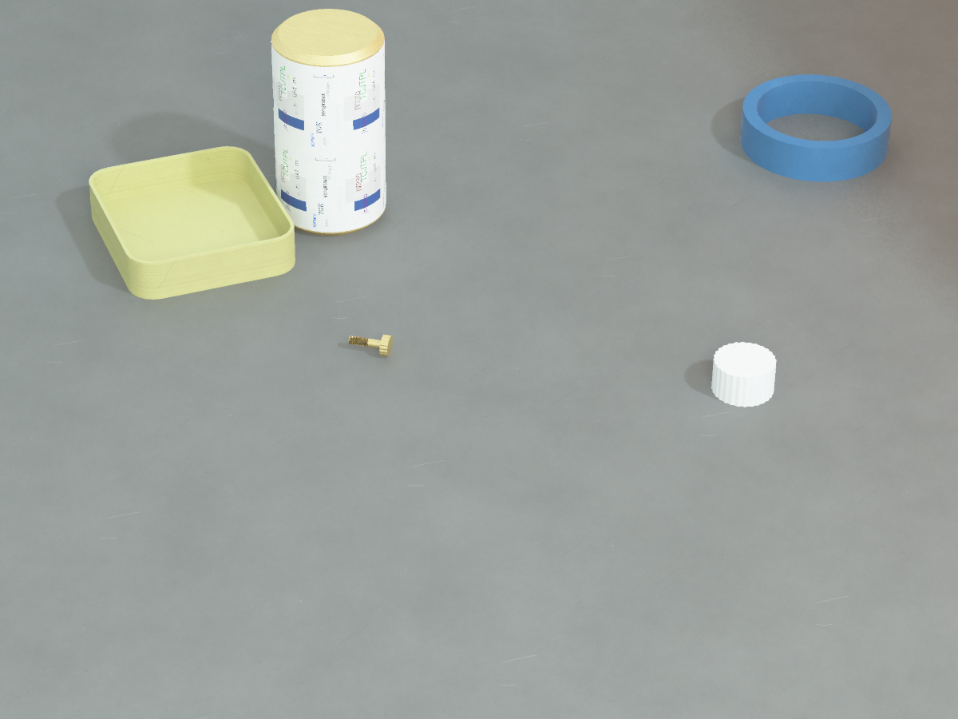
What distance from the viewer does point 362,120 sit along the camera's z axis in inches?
64.10

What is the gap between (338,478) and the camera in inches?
58.02

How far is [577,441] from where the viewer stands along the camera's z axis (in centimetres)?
150.3

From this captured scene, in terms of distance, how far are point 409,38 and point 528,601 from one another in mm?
593

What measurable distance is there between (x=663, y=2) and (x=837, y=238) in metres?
0.315

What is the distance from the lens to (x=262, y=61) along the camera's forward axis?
184.6 cm

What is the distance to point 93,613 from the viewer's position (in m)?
1.381

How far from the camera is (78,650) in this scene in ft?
4.453

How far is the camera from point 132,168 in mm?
1689

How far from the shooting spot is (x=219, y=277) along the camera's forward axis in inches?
63.74

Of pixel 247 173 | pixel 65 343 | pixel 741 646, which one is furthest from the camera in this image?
pixel 247 173

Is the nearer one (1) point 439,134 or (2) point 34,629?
(2) point 34,629

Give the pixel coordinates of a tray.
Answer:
(191, 222)

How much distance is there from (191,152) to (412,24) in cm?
25.3

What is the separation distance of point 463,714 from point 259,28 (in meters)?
0.700

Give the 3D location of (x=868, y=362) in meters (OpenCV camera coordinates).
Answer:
(0.219, 0.002, 1.568)

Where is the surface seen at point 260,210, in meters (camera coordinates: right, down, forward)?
(-0.132, -0.090, 1.687)

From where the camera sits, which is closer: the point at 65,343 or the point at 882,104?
the point at 65,343
